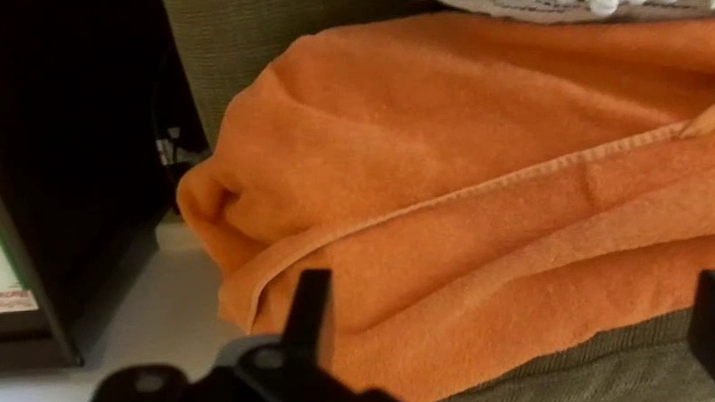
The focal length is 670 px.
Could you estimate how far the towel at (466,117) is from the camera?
0.460m, roughly.
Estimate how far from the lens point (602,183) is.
Estimated at 0.427m.
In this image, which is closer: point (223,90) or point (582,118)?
Point (582,118) is closer.
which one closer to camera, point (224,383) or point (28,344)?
Point (224,383), I think.
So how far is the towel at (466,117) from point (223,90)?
Roughly 0.227m in a straight line.
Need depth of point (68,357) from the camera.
Approximately 0.782m.
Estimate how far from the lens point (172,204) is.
The camera is 1.057m from point (172,204).
